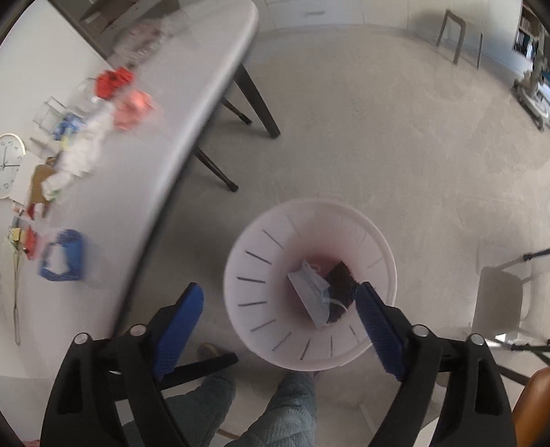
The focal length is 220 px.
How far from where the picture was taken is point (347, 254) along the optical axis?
17.49 inches

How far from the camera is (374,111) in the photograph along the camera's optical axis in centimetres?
94.6

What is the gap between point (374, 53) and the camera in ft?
3.576

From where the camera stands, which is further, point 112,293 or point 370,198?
point 370,198

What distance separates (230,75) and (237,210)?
0.829 m

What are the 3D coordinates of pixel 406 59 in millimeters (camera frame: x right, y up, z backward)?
(897, 1139, -1015)

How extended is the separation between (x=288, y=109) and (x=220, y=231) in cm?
73.4

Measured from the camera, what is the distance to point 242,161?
1047 millimetres

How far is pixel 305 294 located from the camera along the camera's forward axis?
47.6 centimetres

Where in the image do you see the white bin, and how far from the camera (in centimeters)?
(258, 238), 36.9 centimeters

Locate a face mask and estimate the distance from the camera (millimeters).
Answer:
(310, 286), 479 millimeters

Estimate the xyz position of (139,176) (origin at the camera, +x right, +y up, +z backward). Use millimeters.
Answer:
(-96, 33, -134)

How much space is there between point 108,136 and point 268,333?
1.212 feet

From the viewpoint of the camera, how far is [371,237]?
307mm

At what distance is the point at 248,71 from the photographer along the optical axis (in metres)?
1.308

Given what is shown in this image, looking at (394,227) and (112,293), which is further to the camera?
(394,227)

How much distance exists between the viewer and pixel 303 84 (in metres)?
1.125

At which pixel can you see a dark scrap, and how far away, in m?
[343,281], 0.465 m

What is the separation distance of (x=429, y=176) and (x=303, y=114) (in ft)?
2.248

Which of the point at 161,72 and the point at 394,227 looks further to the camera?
the point at 394,227
